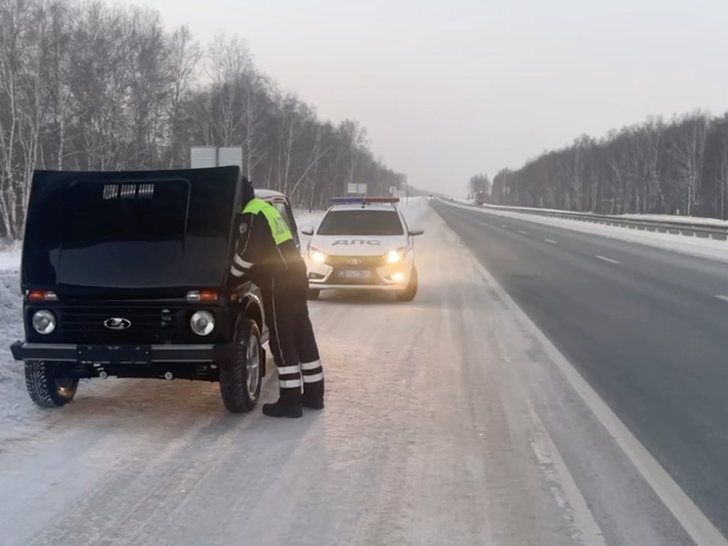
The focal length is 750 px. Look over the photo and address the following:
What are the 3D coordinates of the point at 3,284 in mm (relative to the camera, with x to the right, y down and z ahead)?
(-5267, 171, 10902)

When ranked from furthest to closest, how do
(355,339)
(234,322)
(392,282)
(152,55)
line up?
(152,55) → (392,282) → (355,339) → (234,322)

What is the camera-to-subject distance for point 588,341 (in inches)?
398

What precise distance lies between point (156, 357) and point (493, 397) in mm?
3131

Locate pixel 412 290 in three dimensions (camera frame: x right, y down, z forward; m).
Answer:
(0.89, 0.32, 13.66)

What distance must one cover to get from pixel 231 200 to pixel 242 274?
0.61 metres

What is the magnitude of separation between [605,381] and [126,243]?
499 cm

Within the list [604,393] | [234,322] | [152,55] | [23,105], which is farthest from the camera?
[152,55]

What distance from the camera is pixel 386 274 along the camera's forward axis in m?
13.1

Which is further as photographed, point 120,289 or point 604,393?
point 604,393

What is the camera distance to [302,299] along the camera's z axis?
6493 millimetres

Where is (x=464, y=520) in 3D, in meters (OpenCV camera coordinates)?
(0.57, 1.40, 4.23)

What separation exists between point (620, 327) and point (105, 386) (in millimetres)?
7581

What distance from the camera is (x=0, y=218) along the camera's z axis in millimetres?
44201

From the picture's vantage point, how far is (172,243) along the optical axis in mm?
5950

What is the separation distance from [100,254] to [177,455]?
5.83ft

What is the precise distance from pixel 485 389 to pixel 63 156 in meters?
38.8

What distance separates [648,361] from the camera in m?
8.87

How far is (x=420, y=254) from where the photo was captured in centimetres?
2544

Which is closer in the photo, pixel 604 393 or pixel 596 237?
pixel 604 393

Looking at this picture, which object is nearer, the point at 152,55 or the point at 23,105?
the point at 23,105

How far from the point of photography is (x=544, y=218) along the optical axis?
7624cm

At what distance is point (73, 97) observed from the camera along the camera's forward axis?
1729 inches
